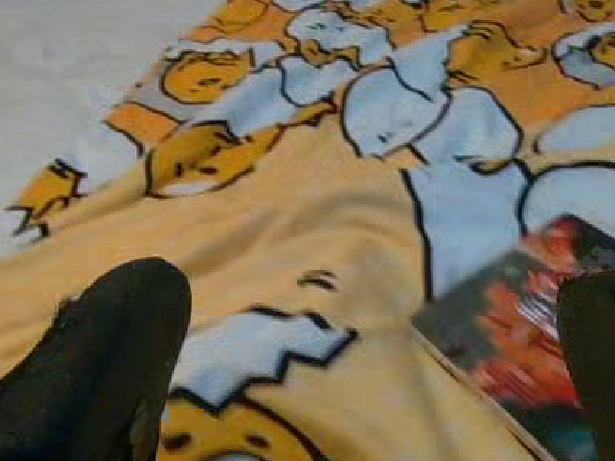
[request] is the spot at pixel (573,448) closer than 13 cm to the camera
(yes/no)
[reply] No.
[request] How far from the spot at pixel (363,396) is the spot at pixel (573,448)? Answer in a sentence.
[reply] The spot at pixel (573,448) and the spot at pixel (363,396) are 10.3 cm apart.
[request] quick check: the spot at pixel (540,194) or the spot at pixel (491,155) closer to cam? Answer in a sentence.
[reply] Comparing the spot at pixel (540,194) with the spot at pixel (491,155), the nearer to the camera is the spot at pixel (540,194).
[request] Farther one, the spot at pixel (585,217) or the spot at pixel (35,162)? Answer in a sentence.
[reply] In this photo, of the spot at pixel (585,217) and the spot at pixel (35,162), the more distant one is the spot at pixel (35,162).
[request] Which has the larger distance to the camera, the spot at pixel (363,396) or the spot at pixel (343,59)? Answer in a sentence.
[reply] When the spot at pixel (363,396) and the spot at pixel (343,59) are compared by camera distance, the farther is the spot at pixel (343,59).
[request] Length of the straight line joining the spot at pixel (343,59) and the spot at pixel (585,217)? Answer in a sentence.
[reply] The vector from the spot at pixel (343,59) to the spot at pixel (585,217) has a length of 35.9 cm.
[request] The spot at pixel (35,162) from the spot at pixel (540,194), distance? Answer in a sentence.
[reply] The spot at pixel (540,194) lies at a distance from the spot at pixel (35,162) of about 45.1 cm.
